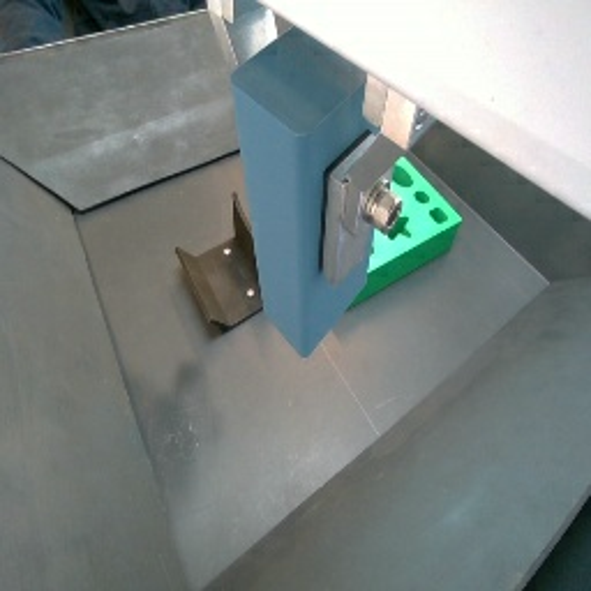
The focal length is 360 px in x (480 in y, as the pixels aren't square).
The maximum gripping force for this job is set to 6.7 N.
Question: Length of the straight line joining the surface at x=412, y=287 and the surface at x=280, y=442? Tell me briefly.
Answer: Estimated: 28.6 cm.

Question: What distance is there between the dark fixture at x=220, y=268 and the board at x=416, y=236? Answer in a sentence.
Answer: My estimate is 30.7 cm.

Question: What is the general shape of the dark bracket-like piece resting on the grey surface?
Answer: An open channel with upturned sides

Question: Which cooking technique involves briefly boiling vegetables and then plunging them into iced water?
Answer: Blanching

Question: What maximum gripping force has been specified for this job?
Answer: The maximum gripping force specified is 6.7 N.

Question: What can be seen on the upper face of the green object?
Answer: The upper face has several cut-out holes of differing shapes.

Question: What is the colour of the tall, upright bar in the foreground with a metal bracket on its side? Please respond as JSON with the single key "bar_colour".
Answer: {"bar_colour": "blue"}

